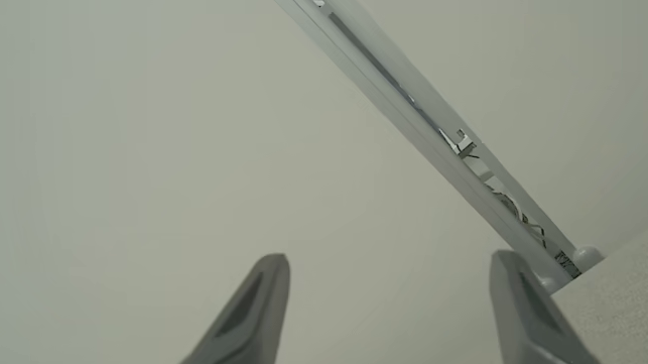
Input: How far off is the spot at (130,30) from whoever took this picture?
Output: Roughly 767 mm
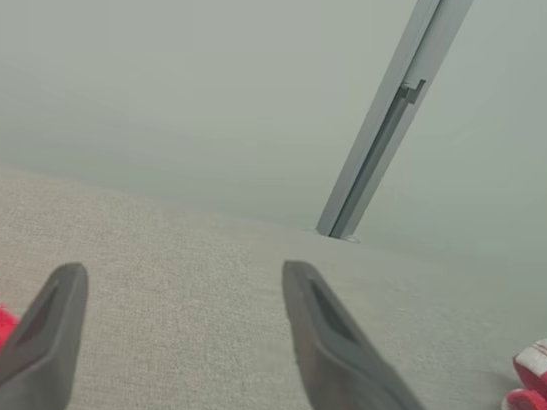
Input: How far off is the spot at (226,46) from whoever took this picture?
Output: Roughly 653 mm
